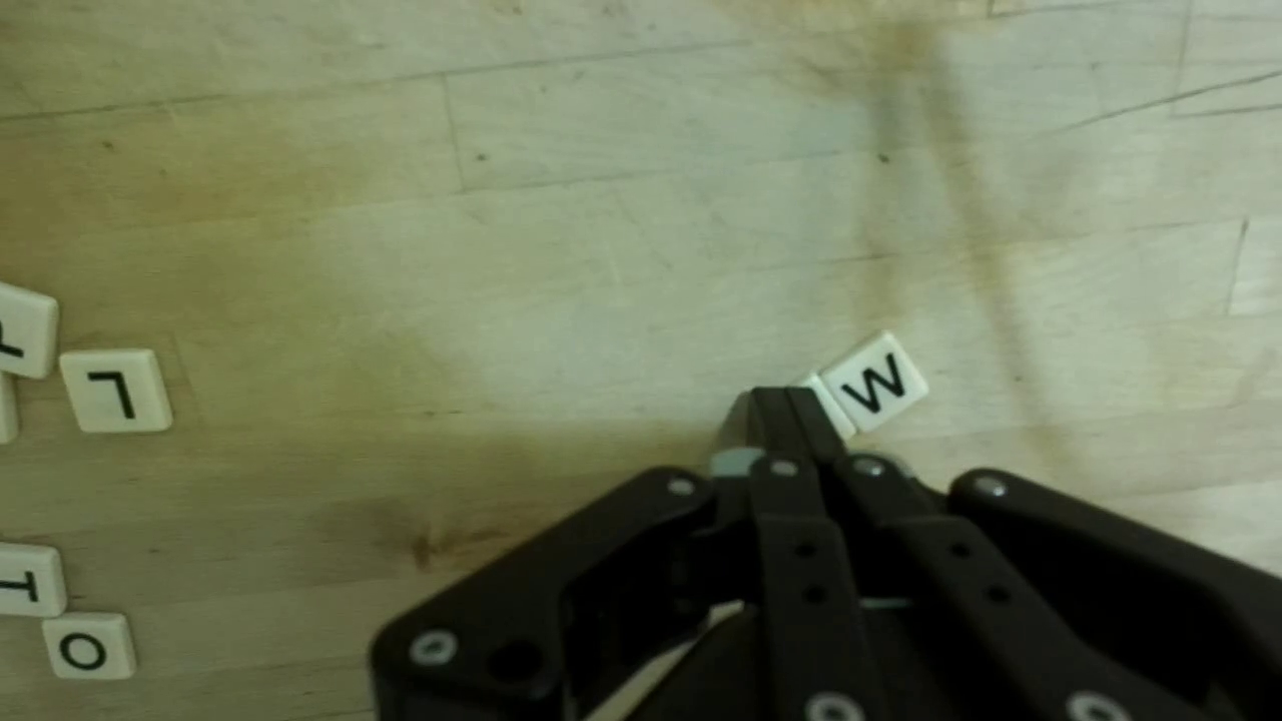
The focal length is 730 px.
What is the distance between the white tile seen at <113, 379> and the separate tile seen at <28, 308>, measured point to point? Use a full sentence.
The Euclidean distance from the white tile seen at <113, 379> to the separate tile seen at <28, 308> measures 2 centimetres.
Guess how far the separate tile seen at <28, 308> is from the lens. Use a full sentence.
From the lens, the separate tile seen at <28, 308> is about 16 centimetres away.
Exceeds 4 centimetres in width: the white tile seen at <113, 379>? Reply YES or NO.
NO.
